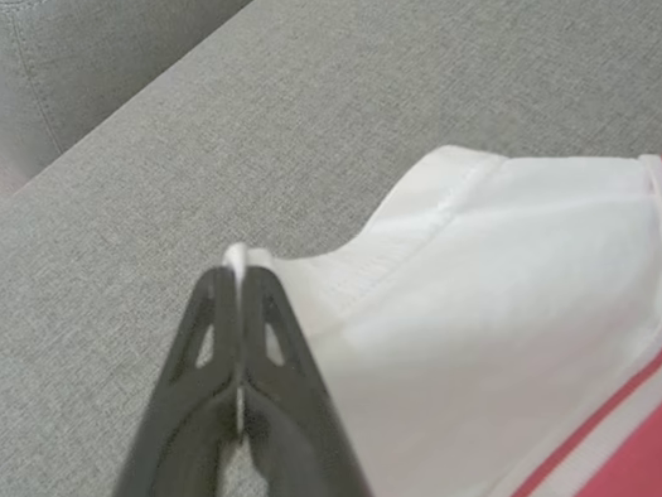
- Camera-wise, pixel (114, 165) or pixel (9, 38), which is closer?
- pixel (114, 165)
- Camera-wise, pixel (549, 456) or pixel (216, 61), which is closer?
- pixel (549, 456)
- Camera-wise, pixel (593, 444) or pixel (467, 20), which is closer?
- pixel (593, 444)
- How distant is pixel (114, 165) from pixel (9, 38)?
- 194 millimetres
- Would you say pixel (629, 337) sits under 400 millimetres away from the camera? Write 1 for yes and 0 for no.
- 1
